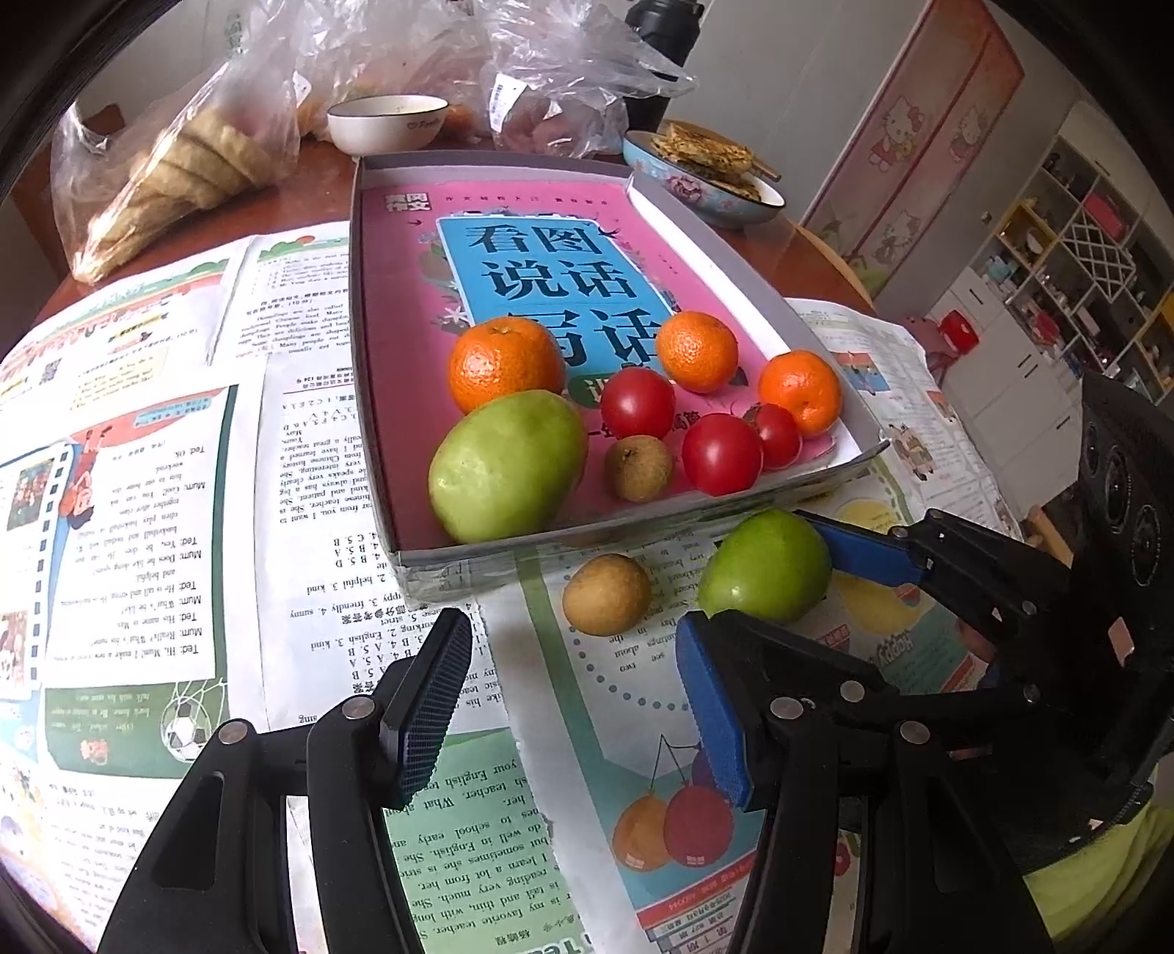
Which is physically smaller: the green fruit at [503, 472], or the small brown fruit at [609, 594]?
The small brown fruit.
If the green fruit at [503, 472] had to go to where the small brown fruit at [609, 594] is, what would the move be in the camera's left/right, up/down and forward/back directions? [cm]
Right by 2.8 centimetres, down by 3.4 centimetres and forward by 1.7 centimetres.
